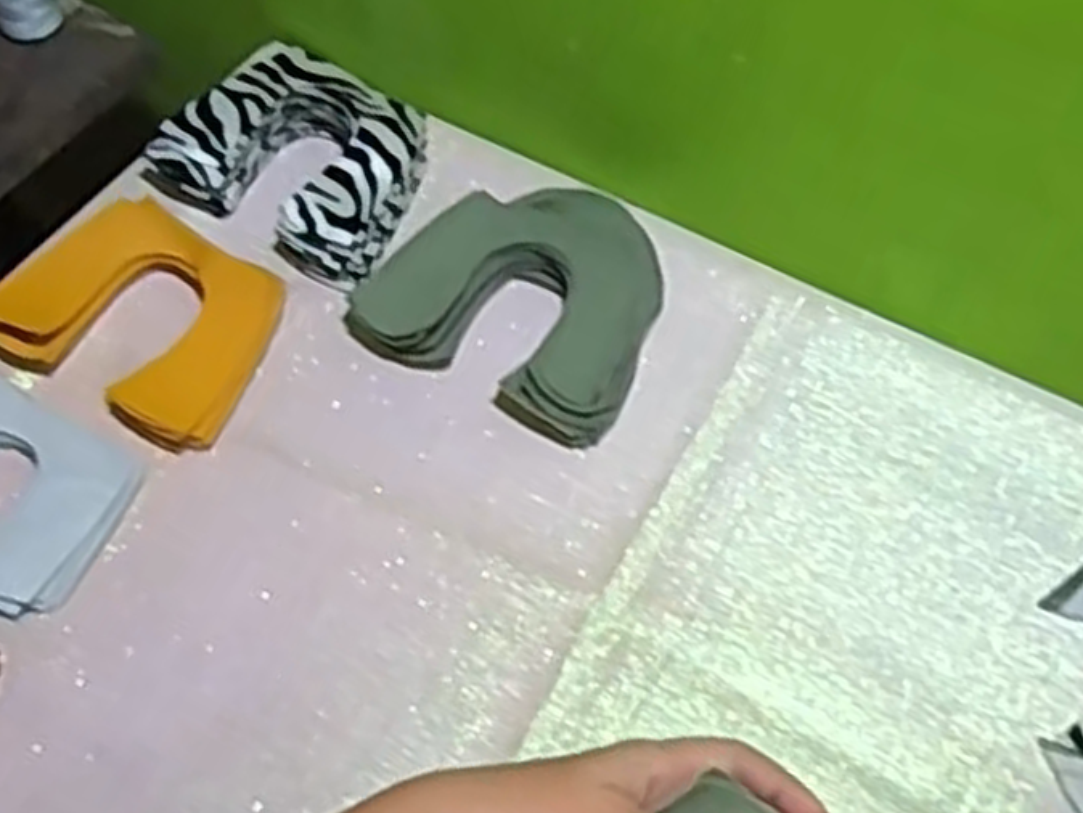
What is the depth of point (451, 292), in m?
0.75
